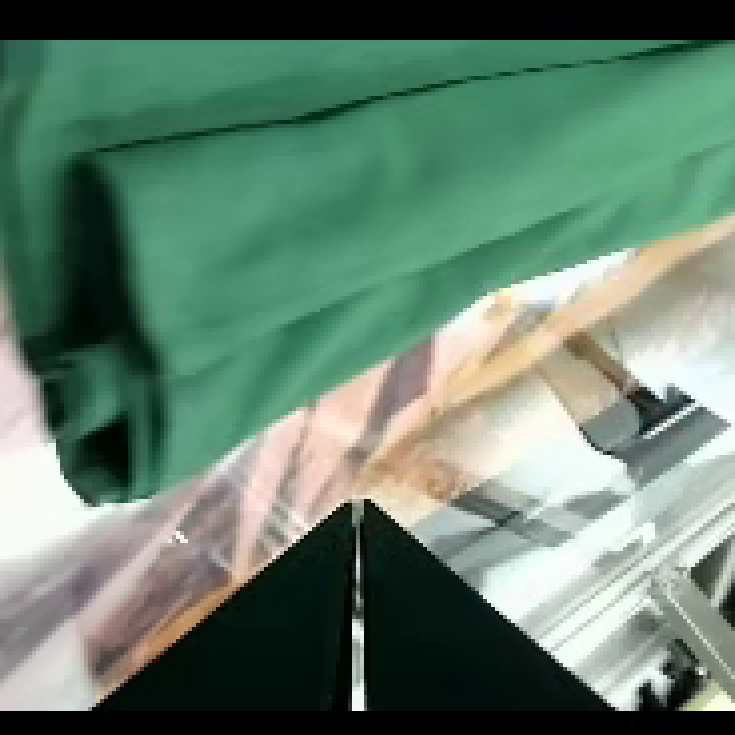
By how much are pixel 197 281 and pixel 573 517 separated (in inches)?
15.34

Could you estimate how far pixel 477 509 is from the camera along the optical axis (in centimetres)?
52.5

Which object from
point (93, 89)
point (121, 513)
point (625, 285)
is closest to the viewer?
point (93, 89)

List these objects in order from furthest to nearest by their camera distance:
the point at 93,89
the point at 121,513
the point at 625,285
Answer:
the point at 625,285 → the point at 121,513 → the point at 93,89

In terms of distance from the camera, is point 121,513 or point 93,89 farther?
point 121,513

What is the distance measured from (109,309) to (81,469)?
6.6cm

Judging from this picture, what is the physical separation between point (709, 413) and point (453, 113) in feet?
1.397

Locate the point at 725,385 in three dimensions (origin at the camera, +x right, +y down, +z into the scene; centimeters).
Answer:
(24.4, 1.2, 65.7)

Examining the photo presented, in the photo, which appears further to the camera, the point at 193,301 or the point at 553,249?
the point at 553,249

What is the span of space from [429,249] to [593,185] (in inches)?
3.19

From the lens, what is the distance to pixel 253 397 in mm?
318

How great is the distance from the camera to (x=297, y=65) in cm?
26.7

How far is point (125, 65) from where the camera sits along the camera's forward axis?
0.764ft

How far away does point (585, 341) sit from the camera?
1.632ft

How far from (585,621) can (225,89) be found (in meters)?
0.501

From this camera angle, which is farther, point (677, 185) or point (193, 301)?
point (677, 185)

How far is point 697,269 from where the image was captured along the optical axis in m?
0.533

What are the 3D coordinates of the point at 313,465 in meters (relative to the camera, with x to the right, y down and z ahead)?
(-0.023, 0.042, 0.406)

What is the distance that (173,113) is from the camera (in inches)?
9.82

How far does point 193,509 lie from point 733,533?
21.00 inches

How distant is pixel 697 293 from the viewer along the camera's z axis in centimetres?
55.0

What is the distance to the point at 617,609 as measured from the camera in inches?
26.26

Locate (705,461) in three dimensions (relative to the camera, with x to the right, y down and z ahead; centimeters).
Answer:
(24.2, 6.7, 68.8)
